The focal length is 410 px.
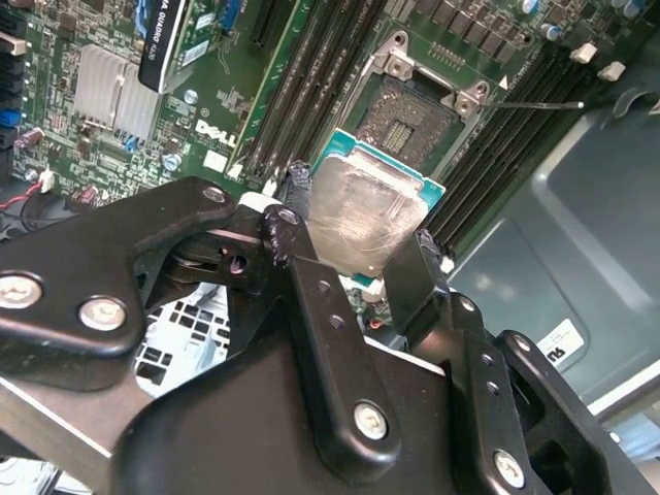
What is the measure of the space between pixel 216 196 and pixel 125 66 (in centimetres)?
17.1

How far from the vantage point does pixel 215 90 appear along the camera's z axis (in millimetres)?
239

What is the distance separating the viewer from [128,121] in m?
0.24

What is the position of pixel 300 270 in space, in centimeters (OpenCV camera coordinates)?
(-0.6, 0.5, 8.9)

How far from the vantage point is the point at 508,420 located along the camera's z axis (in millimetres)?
77

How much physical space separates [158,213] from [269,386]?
0.145 feet

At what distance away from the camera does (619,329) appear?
174mm

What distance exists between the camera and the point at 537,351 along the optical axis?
0.369 ft

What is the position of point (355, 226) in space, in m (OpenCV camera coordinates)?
(0.010, -0.007, 0.146)

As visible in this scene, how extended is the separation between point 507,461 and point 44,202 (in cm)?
31.9

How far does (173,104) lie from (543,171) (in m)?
0.23

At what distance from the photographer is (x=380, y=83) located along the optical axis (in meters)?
0.23

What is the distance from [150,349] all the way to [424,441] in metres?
0.27

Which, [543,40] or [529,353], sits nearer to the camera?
[529,353]

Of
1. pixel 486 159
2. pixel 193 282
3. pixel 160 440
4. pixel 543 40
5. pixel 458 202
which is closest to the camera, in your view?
pixel 160 440

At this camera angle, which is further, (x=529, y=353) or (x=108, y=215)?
(x=529, y=353)

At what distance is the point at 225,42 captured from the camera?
22.4 centimetres

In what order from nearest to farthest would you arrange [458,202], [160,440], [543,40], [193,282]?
1. [160,440]
2. [193,282]
3. [543,40]
4. [458,202]

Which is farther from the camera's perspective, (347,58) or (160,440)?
(347,58)

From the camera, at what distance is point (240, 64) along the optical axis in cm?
23.0

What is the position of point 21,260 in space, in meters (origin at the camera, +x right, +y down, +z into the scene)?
(-0.046, 0.002, 0.061)

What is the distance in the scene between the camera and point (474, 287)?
278mm

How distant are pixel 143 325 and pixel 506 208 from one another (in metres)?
0.26
